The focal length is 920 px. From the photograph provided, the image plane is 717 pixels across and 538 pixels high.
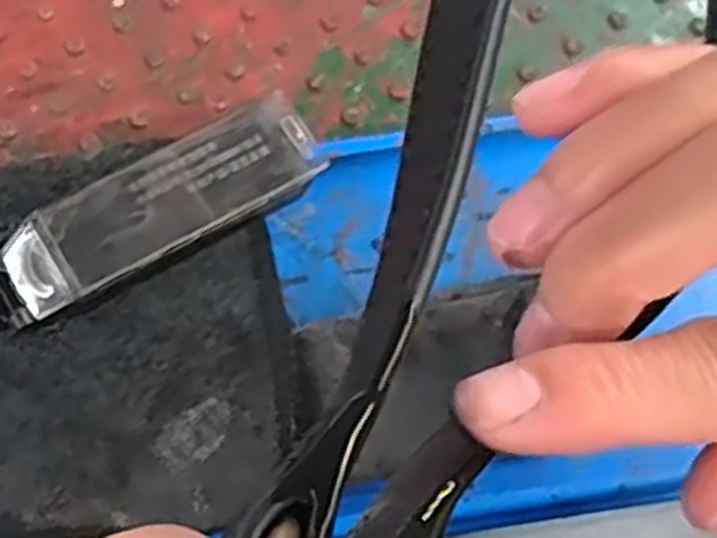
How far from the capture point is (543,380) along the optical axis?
13.9 centimetres

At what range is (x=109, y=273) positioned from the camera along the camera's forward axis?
378 millimetres

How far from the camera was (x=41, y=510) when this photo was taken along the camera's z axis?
35.1 centimetres

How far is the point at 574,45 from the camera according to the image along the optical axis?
58.0cm

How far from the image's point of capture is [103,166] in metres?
0.413

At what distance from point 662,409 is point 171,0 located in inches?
18.63

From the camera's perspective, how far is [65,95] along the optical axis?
1.699 feet

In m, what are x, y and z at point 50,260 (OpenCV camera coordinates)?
(-0.130, -0.004, 0.377)

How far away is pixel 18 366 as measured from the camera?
376 mm

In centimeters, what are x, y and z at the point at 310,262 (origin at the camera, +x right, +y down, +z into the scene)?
(-2.7, -0.2, 48.8)

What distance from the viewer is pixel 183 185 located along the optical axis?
0.398m

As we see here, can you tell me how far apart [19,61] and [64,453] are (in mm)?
262

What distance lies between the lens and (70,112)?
51.5cm

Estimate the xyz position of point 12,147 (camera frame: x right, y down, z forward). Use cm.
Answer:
(-19.4, -6.9, 50.3)

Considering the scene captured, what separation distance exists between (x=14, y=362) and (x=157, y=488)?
0.083m
